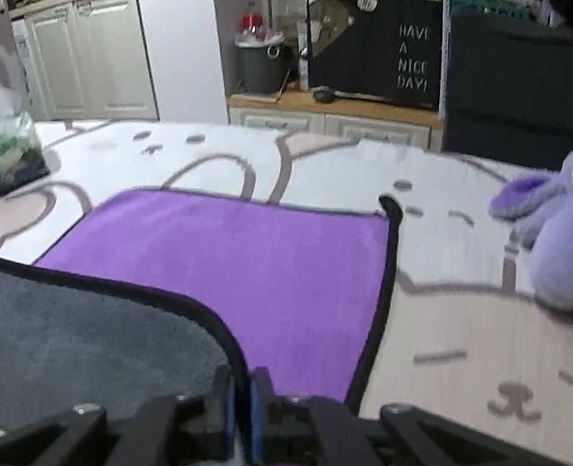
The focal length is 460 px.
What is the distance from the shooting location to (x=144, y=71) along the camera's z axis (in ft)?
7.569

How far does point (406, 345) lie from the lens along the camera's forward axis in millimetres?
283

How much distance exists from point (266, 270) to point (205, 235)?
7.2cm

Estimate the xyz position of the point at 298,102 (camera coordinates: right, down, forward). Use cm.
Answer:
(6.6, -63.0, 214.0)

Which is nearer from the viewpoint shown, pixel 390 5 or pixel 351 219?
pixel 351 219

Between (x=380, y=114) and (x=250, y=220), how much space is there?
175.7 cm

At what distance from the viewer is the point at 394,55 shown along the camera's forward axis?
6.195ft

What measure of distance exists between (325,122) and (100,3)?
1389mm

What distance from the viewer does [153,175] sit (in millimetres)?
489

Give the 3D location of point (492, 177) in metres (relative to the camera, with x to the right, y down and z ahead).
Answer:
(0.225, -0.064, 0.459)

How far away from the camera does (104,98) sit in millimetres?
2507

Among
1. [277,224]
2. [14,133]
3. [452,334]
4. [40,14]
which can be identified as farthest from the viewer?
[40,14]

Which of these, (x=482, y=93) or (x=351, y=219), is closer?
(x=351, y=219)

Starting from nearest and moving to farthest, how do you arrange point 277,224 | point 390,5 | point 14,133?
point 277,224 → point 14,133 → point 390,5

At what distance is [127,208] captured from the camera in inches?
16.70

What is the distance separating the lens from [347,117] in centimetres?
203.4

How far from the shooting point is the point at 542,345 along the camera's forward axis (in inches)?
10.73

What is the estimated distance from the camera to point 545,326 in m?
0.286

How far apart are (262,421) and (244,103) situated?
2.227m

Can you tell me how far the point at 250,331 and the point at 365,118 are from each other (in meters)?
1.849

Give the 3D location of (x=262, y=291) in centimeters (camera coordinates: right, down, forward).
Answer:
(-1.7, 4.1, 32.3)

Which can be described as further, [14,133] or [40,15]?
[40,15]

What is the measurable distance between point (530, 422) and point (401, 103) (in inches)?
76.53
